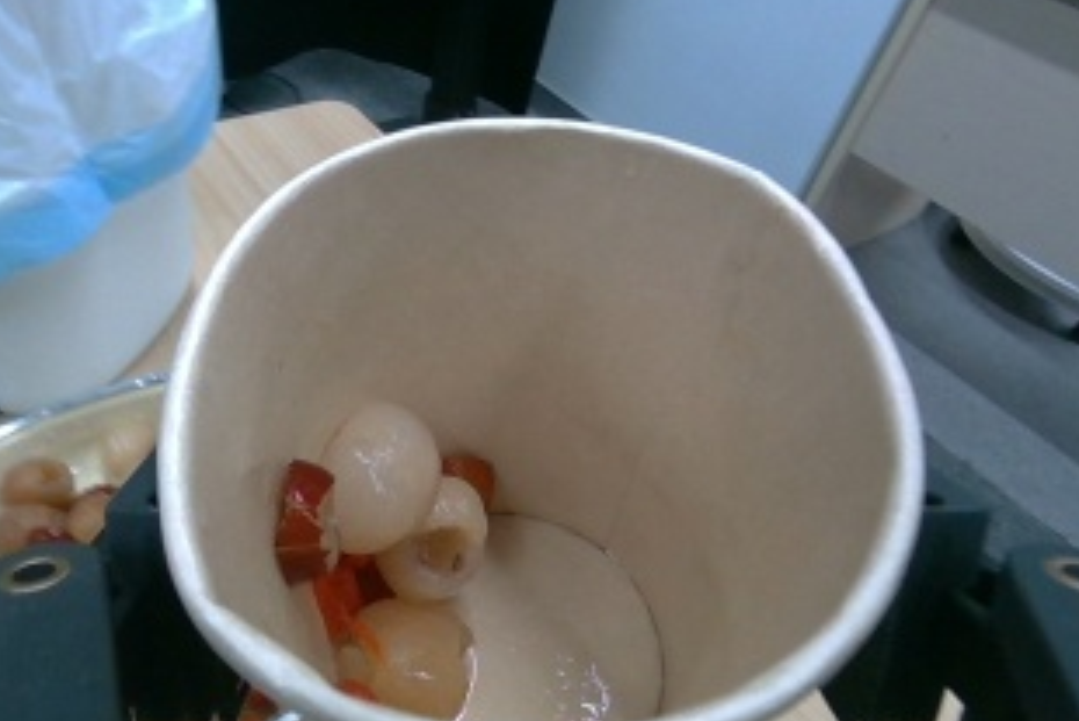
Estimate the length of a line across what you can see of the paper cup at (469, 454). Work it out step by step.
True size ~ 6.8 cm
Edge pixels: (161, 454), (920, 454)
Size in the image = 920 - 161 = 759 px
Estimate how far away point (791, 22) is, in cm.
136.8
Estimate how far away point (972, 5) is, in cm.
115.4
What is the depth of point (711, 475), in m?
0.108
